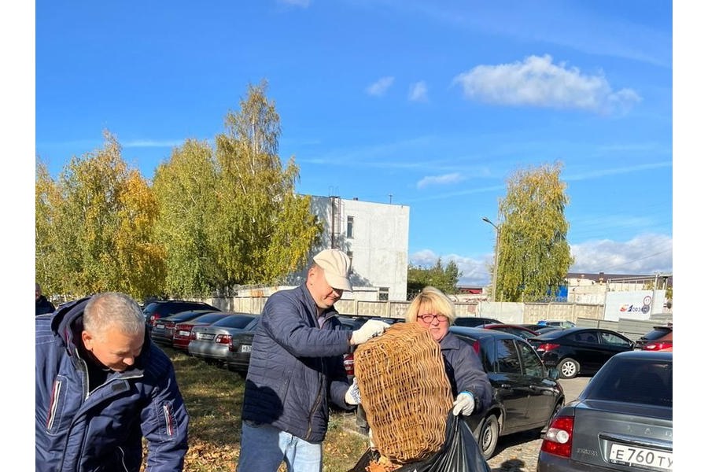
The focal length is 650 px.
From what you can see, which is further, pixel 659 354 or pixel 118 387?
pixel 659 354

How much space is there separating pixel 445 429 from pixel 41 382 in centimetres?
200

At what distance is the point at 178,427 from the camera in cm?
287

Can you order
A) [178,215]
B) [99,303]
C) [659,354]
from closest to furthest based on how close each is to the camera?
1. [99,303]
2. [659,354]
3. [178,215]

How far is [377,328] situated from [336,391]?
717 millimetres

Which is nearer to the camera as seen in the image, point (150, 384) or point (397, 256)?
point (150, 384)

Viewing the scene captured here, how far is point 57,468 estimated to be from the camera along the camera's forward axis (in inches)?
105

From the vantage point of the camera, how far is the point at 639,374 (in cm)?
552

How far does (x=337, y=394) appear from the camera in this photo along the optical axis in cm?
390

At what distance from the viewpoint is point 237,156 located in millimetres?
43094

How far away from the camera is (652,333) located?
17938 millimetres

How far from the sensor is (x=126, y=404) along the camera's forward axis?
2709 millimetres

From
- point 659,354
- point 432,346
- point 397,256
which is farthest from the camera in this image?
point 397,256

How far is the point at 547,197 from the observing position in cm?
4681

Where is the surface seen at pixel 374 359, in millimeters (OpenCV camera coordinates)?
(100, 620, 3236)

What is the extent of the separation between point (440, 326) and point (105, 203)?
102 feet

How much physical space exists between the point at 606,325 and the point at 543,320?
403 inches

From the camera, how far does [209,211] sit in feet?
133

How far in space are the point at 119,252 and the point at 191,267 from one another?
735cm

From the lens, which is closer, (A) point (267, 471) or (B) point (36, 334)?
(B) point (36, 334)

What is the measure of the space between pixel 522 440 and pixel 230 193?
33953 mm

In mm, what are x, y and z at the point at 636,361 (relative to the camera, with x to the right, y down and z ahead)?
(2501, 1113, 5738)

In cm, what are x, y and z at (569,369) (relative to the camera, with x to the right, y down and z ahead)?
(585, 363, 1761)
